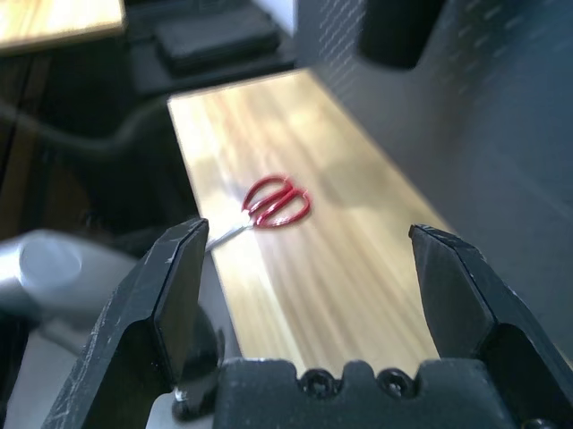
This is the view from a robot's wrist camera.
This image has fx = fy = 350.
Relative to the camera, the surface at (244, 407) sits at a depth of 5.6cm.
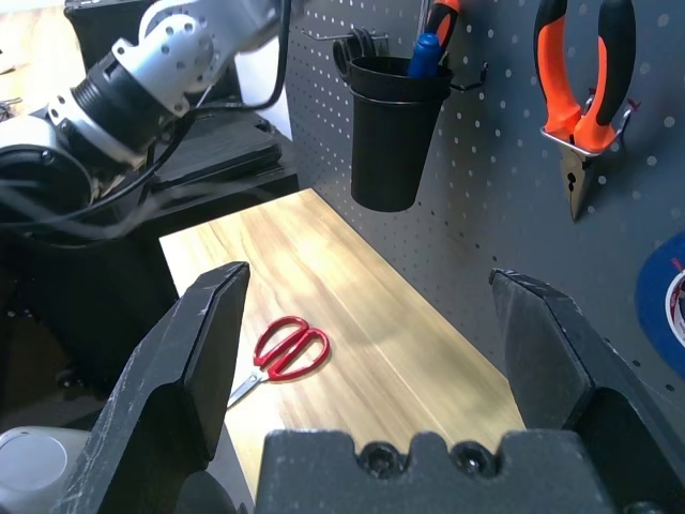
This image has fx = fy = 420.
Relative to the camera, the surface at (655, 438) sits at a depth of 6.8cm.
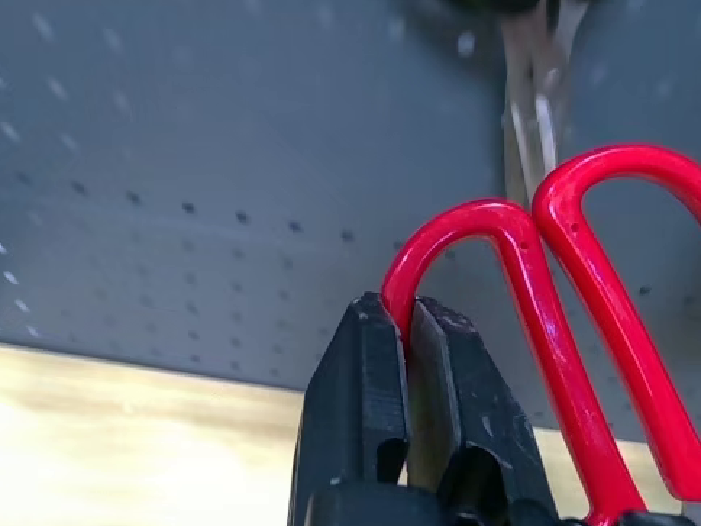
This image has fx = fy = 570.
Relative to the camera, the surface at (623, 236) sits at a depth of 24.7cm.
